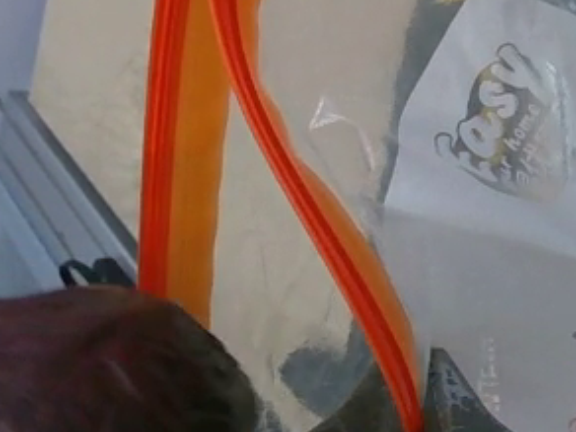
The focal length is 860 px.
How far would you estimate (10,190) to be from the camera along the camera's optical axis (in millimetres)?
684

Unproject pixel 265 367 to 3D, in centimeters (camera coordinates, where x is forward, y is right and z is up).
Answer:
(44.1, -0.9, -7.5)

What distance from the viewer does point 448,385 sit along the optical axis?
12.0 centimetres

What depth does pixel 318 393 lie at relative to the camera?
1.240 ft

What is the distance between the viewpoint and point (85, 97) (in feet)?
1.924

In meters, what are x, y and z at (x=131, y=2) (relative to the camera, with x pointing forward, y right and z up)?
(0.527, -0.092, 0.129)

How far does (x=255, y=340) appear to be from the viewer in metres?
0.446

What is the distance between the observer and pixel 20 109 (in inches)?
26.27

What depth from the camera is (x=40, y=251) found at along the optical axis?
2.106 feet

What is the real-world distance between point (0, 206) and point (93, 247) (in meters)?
0.156

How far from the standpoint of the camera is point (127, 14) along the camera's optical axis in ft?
1.744

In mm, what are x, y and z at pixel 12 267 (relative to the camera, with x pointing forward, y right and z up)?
(691, -203, -37)

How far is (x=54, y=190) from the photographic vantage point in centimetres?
62.3
